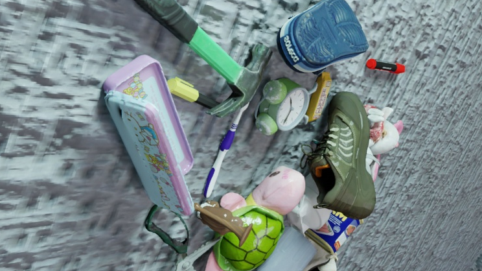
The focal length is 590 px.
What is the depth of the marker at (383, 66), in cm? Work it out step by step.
Opposite edges: (365, 63), (405, 70)
Actual size across the line of sight ≈ 8.3 cm
Size in the image = sqrt((405 - 365)^2 + (70 - 63)^2) = 41 px
Distance from the camera = focal length * actual size / size in the image = 590 * 8.3 / 41 = 119.4 cm
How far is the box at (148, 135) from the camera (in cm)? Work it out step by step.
Opposite edges: (128, 63), (186, 216)
Actual size across the line of sight ≈ 20.8 cm
Size in the image = sqrt((186 - 128)^2 + (216 - 63)^2) = 164 px
Distance from the camera = focal length * actual size / size in the image = 590 * 20.8 / 164 = 74.8 cm
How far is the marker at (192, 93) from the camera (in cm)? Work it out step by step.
Opposite edges: (167, 80), (215, 106)
Actual size across the line of sight ≈ 7.6 cm
Size in the image = sqrt((215 - 167)^2 + (106 - 80)^2) = 55 px
Distance from the camera = focal length * actual size / size in the image = 590 * 7.6 / 55 = 81.5 cm
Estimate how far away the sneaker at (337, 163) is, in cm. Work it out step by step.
Opposite edges: (342, 91), (354, 219)
Actual size across the line of sight ≈ 22.9 cm
Size in the image = sqrt((354 - 342)^2 + (219 - 91)^2) = 129 px
Distance from the camera = focal length * actual size / size in the image = 590 * 22.9 / 129 = 104.7 cm
